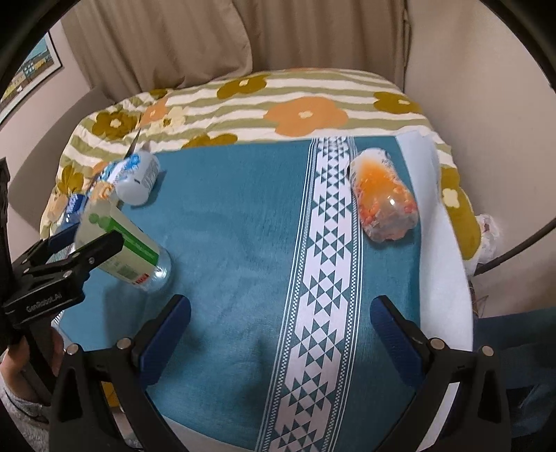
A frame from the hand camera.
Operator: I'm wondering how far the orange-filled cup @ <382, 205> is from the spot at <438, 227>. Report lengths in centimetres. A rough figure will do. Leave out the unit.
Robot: 6
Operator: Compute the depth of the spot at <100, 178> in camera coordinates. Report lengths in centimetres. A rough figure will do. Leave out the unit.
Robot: 38
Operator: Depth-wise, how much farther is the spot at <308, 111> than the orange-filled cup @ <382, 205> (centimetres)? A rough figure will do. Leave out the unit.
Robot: 49
